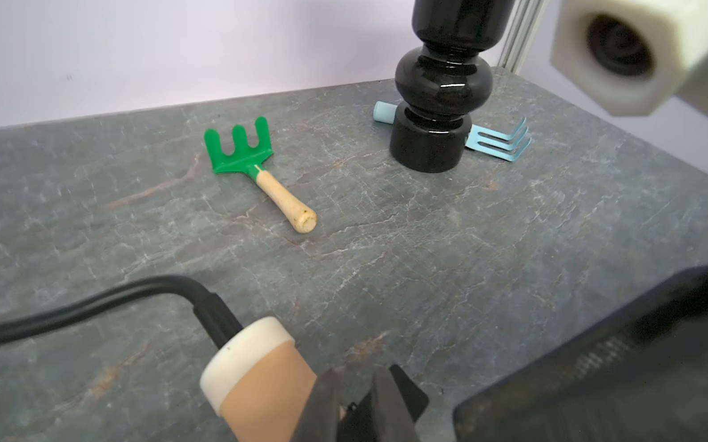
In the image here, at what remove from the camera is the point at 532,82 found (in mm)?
597

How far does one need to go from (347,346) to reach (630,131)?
1.842 feet

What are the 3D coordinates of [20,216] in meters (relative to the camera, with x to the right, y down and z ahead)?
(-0.306, -0.004, 0.268)

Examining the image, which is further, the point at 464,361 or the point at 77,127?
the point at 77,127

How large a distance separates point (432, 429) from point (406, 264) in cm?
11.6

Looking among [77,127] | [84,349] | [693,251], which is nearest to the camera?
[84,349]

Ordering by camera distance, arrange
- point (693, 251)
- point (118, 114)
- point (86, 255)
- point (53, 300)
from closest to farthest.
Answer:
point (53, 300), point (86, 255), point (693, 251), point (118, 114)

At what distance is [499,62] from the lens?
2.204ft

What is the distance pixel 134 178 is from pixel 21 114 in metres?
0.22

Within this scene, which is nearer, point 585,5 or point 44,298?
point 585,5

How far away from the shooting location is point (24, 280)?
22.6cm

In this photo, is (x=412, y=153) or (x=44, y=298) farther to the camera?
(x=412, y=153)

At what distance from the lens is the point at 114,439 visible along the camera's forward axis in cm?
16.6

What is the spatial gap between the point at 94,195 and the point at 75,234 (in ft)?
0.17

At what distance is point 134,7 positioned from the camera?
1.221ft

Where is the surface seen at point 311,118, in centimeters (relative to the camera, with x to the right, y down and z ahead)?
(-6.0, -13.9, 43.1)

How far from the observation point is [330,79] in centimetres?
52.7

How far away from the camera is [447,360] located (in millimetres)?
211

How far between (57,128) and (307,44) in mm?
359

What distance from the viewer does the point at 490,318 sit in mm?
236

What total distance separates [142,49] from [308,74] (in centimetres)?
23.7

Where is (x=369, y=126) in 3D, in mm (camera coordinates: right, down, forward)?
(23, -127, 429)

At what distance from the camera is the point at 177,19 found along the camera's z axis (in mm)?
397
